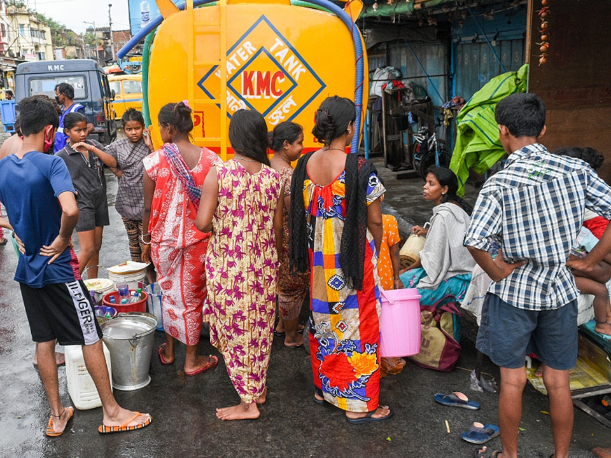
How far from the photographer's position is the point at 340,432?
3.22m

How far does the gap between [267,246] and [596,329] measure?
179 centimetres

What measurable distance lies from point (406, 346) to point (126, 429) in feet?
5.48

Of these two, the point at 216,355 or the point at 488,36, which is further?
the point at 488,36

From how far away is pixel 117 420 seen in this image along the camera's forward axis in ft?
10.7

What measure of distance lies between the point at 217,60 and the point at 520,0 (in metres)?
3.26

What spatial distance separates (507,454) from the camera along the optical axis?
2.81 m

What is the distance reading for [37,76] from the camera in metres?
12.8

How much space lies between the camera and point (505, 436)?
2.78 metres

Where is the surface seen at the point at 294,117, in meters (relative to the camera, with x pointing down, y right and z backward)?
(-0.85, -0.08, -4.42)

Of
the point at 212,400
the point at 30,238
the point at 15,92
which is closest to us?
the point at 30,238

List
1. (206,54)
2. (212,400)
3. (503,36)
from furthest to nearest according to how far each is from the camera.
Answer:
(503,36)
(206,54)
(212,400)

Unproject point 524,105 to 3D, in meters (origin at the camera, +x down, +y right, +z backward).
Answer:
(-0.53, 0.94, -2.54)

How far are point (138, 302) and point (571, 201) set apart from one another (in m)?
2.98

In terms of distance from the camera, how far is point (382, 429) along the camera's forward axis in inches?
128

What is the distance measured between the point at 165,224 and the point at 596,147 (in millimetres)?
3567

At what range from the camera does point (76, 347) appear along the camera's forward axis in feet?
11.3

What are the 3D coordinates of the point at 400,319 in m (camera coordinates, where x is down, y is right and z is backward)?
(0.52, 0.54, -3.35)

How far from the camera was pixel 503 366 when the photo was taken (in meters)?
2.73

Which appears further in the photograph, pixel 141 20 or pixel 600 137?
pixel 141 20

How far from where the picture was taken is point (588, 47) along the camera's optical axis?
4.57 meters

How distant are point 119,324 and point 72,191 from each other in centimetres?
125

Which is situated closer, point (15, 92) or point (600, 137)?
point (600, 137)
